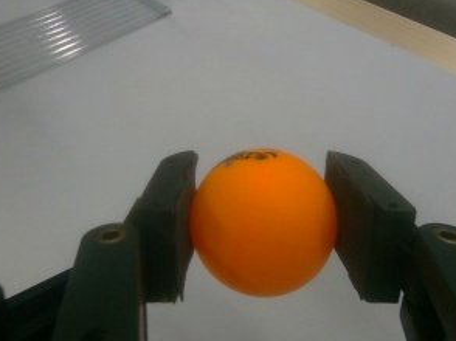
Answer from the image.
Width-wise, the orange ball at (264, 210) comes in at 3.5 cm.
